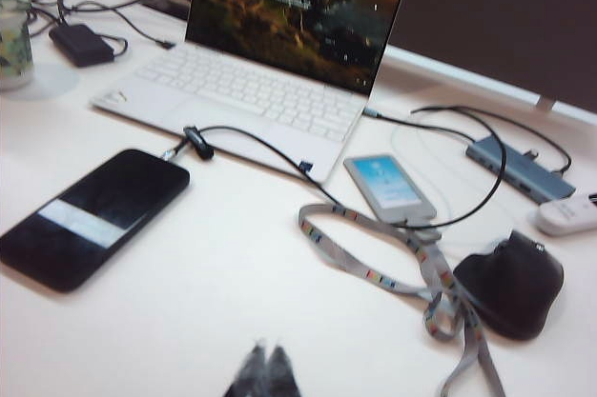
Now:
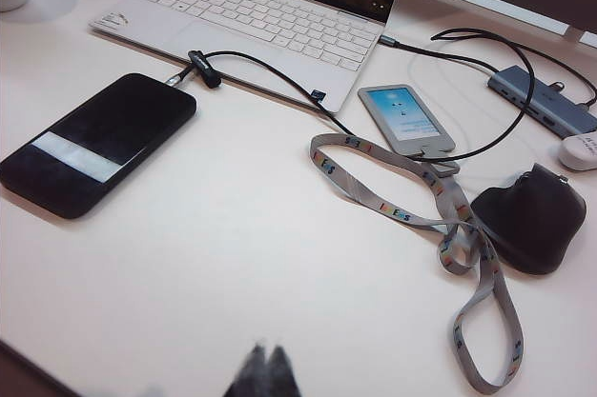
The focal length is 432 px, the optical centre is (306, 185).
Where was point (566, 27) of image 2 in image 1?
[538, 97]
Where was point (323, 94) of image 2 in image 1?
[311, 165]
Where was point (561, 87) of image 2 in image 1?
[535, 155]
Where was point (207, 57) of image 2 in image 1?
[201, 132]
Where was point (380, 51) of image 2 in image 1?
[365, 123]
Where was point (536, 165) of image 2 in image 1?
[514, 232]
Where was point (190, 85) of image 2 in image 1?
[184, 157]
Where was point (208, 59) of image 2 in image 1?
[202, 134]
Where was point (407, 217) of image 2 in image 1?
[393, 285]
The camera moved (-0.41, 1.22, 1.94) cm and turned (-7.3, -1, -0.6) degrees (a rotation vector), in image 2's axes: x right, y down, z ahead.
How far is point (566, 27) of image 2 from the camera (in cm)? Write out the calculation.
Match in image 1: (538, 97)
Lens distortion: small
Corrected for the turn = (538, 97) rotated by (7.3, 1, 0.6) degrees = (557, 39)
Parallax in y = 39 - 27 = 12 px
Pixels from centre = 39 - 185 = -146 px
Depth = (focal length · move down - pixels from centre · move ahead) / parallax = (432 · 1.22 - (-146) · 1.94) / 12 = (527.04 - (-283.24)) / 12 = 810.28 / 12 = 67.5 cm
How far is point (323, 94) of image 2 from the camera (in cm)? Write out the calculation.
Match in image 1: (311, 165)
Lens distortion: small
Corrected for the turn = (311, 165) rotated by (7.3, 1, 0.6) degrees = (319, 109)
Parallax in y = 109 - 94 = 15 px
Pixels from centre = 109 - 185 = -76 px
Depth = (focal length · move down - pixels from centre · move ahead) / parallax = (432 · 1.22 - (-76) · 1.94) / 15 = (527.04 - (-147.44)) / 15 = 674.48 / 15 = 45.0 cm
